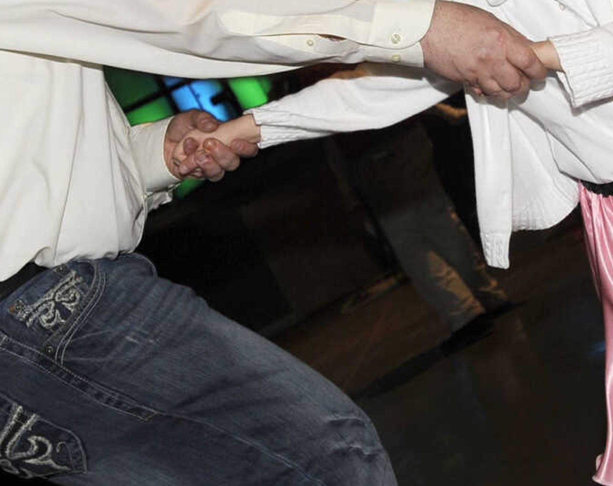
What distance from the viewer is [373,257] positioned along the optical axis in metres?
10.0

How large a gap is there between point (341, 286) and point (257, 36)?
27.3ft

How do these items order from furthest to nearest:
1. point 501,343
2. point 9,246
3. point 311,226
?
point 311,226 → point 501,343 → point 9,246

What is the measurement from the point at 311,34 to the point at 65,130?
0.39 meters

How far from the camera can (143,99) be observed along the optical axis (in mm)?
13743

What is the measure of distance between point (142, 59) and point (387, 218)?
4.26 meters

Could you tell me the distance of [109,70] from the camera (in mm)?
13789

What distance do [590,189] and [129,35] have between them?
92 centimetres

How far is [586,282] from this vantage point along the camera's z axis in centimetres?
542

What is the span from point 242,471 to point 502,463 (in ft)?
7.00

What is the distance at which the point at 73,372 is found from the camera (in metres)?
1.74

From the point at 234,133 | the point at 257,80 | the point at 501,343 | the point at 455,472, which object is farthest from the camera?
the point at 257,80

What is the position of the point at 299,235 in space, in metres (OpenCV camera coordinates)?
(-0.05, -0.06, 9.99)

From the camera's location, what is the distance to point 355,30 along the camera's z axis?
1711mm

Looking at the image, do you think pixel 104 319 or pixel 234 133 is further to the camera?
pixel 234 133

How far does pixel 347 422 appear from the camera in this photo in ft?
5.94

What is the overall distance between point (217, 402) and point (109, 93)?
1.87 feet

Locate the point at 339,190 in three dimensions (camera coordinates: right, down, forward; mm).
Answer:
(261, -416, 9490)

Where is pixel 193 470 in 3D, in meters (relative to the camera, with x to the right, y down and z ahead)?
(-0.16, 0.33, 1.80)

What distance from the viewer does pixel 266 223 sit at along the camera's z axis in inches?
394

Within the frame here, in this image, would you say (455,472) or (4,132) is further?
(455,472)

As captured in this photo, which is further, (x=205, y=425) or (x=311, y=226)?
(x=311, y=226)

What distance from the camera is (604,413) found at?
371 centimetres
